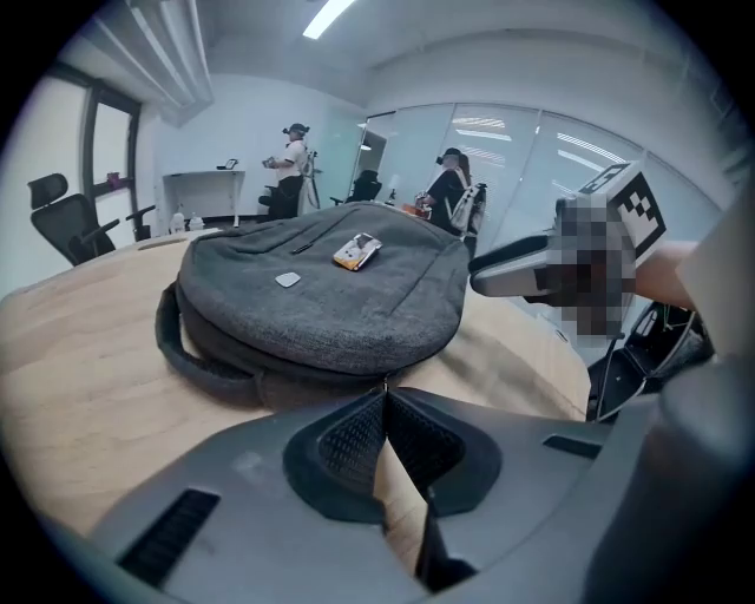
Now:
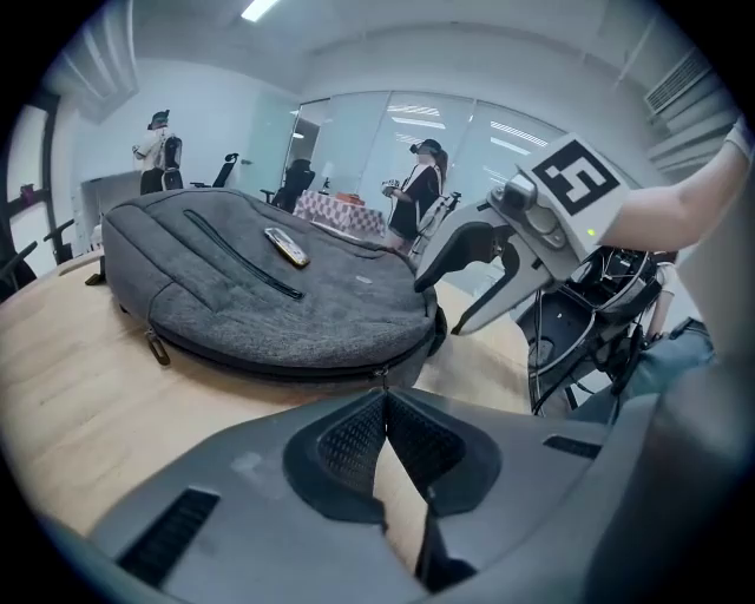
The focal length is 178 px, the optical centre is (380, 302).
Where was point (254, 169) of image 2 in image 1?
[324, 178]
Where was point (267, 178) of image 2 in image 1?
[336, 187]
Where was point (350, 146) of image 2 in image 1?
[416, 159]
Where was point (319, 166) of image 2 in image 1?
[385, 178]
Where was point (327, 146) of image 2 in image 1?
[393, 158]
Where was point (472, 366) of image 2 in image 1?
[534, 396]
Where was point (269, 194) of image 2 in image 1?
[338, 201]
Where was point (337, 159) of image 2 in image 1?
[404, 171]
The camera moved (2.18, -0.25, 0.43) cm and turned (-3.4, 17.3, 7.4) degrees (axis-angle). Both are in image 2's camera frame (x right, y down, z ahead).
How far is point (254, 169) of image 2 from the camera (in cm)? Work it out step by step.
In image 1: (324, 178)
Lens distortion: too large to triangulate
Depth ≈ 221.1 cm
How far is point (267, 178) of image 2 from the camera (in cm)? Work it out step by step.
In image 1: (336, 187)
Lens distortion: too large to triangulate
Depth ≈ 248.8 cm
